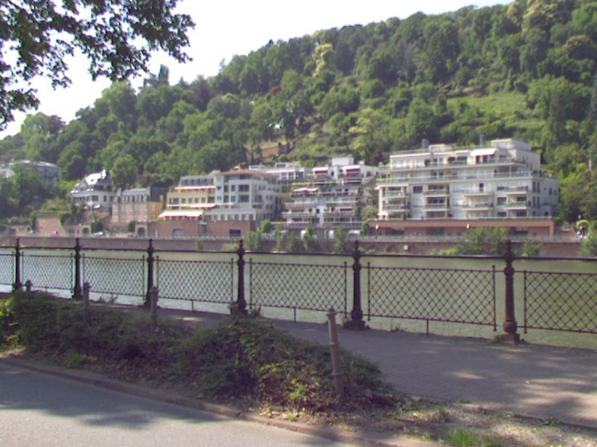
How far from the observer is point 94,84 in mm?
24257

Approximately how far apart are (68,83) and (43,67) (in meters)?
0.90

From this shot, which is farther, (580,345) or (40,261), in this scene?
(40,261)

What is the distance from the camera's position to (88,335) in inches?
365

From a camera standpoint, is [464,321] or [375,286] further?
[375,286]

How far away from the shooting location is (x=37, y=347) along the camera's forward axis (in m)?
9.97

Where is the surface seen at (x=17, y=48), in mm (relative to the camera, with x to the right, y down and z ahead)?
(-9136, -5541, 25731)

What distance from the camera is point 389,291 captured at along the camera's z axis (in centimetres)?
1147

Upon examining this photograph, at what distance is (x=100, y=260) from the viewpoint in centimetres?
1645

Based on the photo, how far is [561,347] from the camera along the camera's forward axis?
32.4 ft

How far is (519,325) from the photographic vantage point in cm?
1009

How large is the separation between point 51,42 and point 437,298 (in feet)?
56.5

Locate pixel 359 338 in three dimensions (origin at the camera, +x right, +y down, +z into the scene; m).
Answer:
(0.86, 1.57, 11.17)

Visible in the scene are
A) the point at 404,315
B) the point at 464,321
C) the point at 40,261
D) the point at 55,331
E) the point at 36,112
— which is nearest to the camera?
the point at 55,331

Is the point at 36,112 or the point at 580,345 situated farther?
the point at 36,112

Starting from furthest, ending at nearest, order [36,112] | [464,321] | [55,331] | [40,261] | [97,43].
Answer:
1. [36,112]
2. [97,43]
3. [40,261]
4. [464,321]
5. [55,331]

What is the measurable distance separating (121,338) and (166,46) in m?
14.6

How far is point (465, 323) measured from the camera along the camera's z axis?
10.6 m

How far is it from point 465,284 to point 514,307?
87cm

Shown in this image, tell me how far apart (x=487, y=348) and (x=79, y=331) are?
4.98 m

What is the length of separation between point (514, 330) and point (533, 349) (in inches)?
19.2

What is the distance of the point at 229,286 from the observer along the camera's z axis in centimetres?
1363

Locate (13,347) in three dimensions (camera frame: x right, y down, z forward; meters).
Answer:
(-3.67, 1.55, 10.23)
